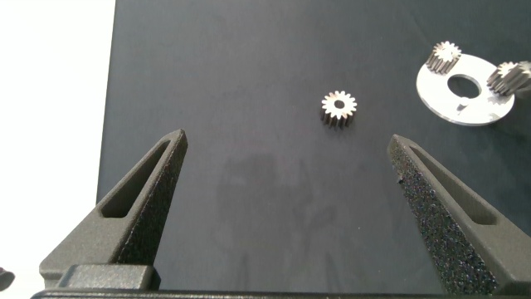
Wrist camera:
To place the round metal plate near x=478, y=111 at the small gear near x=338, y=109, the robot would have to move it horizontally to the left in the image.
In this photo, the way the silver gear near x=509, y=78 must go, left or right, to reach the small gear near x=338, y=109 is left.
